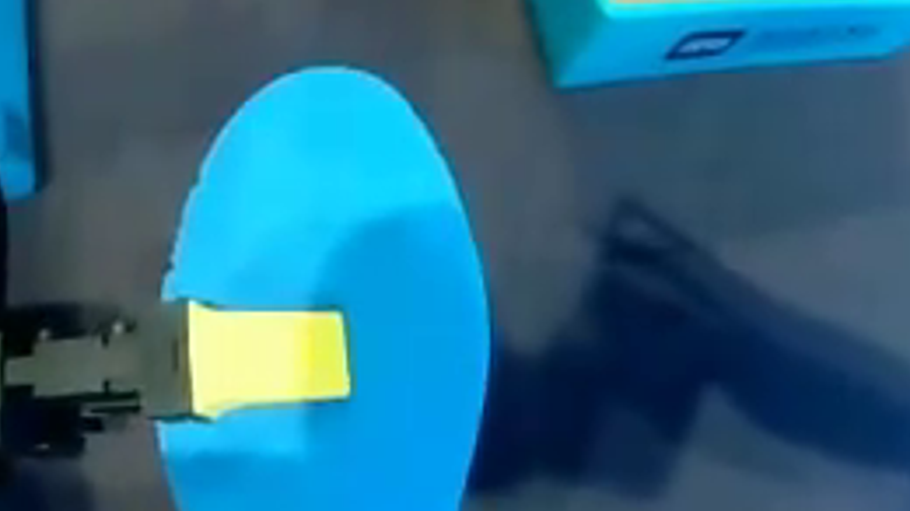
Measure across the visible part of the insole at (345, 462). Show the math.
True size: about 7.8 cm
Endpoints: (165, 457), (466, 467)
Size in pixels = sqrt((466 - 165)^2 + (467 - 457)^2) = 301 px
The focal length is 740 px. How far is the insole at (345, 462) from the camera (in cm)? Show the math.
Distance from the camera = focal length * true size / size in pixels = 740 * 7.8 / 301 = 19.2 cm
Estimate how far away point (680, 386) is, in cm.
52.8
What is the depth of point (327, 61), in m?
0.546
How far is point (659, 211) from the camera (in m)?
0.536
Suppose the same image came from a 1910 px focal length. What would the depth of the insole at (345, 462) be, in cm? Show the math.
Distance from the camera = focal length * true size / size in pixels = 1910 * 7.8 / 301 = 49.5 cm
